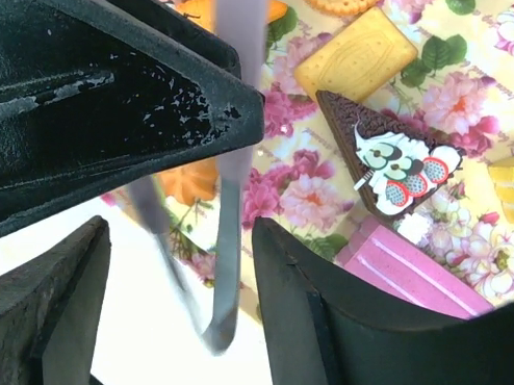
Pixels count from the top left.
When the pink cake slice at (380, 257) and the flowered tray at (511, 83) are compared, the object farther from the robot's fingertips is the flowered tray.
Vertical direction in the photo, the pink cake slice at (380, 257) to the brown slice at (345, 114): up.
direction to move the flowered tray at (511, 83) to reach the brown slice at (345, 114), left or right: left
